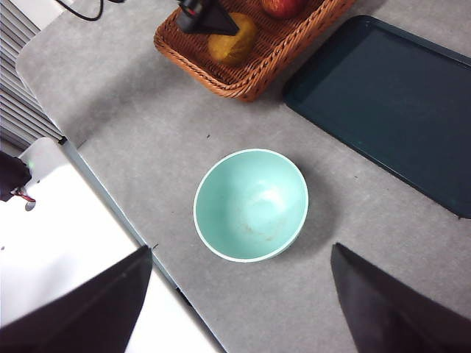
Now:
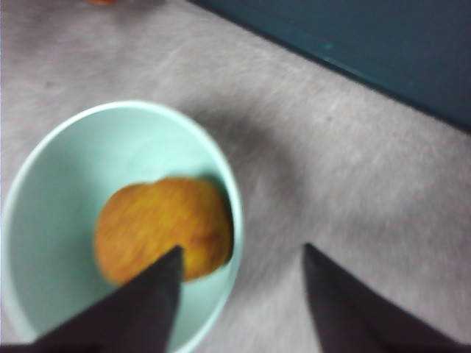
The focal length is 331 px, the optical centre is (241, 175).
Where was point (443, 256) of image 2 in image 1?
[404, 251]
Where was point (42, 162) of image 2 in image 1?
[219, 169]
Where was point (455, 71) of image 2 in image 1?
[421, 164]
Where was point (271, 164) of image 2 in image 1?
[322, 193]
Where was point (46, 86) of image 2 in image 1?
[207, 137]
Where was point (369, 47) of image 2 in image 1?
[381, 146]
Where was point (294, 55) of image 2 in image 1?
[342, 143]
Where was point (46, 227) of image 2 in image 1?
[210, 199]
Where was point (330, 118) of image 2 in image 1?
[356, 176]
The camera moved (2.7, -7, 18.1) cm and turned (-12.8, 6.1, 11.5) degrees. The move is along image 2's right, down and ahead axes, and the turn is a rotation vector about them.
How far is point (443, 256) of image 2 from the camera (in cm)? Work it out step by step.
Match in image 1: (404, 251)
Lens distortion: small
With the camera's turn undone = (404, 251) rotated by (12.8, -6.1, -11.5) degrees = (364, 146)
Disparity in y = 146 − 256 = -110 px
Pixels from centre = 146 − 175 = -29 px
Depth = (focal length × move down − pixels from centre × move ahead) ÷ disparity = (331 × (-7) − (-29) × 18.1) ÷ (-110) = (-2317 − (-524.9)) ÷ (-110) = -1792.1 ÷ (-110) = 16.3 cm
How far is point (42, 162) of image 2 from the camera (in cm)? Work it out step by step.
Match in image 1: (219, 169)
Lens distortion: small
With the camera's turn undone = (219, 169) rotated by (12.8, -6.1, -11.5) degrees = (174, 102)
Disparity in x = 174 − 42 = 132 px
Pixels from centre = 174 − 241 = -67 px
Depth = (focal length × move right − pixels from centre × move ahead) ÷ disparity = (331 × 2.7 − (-67) × 18.1) ÷ 132 = (893.7 − (-1212.7)) ÷ 132 = 2106.4 ÷ 132 = 16.0 cm
